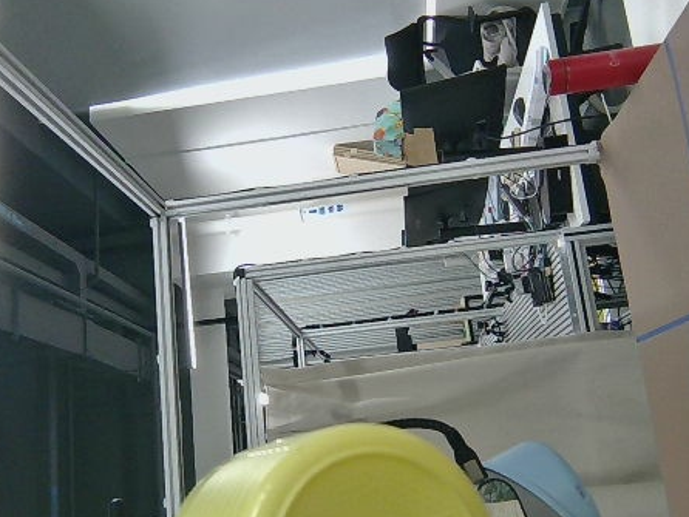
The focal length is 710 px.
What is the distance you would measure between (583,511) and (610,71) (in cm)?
101.9

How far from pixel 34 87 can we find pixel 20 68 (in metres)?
0.04

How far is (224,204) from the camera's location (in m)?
1.50

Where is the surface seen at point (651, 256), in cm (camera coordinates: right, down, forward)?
(52.5, -0.2, 125.1)

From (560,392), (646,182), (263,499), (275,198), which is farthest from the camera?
(560,392)

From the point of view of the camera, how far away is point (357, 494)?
142mm

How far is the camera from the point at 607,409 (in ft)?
6.19

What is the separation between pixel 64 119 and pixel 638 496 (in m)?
1.60

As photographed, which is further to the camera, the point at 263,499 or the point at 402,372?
the point at 402,372

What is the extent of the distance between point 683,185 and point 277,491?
1.08 metres

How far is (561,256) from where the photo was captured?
205.7 cm

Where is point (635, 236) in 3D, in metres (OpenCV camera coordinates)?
(0.522, -0.038, 1.311)

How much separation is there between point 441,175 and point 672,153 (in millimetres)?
469

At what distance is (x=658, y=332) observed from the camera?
1.25m

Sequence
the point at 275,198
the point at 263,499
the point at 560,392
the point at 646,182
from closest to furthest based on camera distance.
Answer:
the point at 263,499 → the point at 646,182 → the point at 275,198 → the point at 560,392

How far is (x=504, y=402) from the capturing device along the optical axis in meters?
1.92

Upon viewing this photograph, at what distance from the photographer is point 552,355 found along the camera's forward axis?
192.2 centimetres

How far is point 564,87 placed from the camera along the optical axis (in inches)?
52.02

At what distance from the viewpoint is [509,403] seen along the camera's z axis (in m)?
1.92

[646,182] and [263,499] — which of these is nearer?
[263,499]

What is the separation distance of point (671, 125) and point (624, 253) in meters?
0.34

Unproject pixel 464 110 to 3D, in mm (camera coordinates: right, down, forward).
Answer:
(372, -462, 2279)

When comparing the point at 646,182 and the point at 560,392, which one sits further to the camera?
the point at 560,392
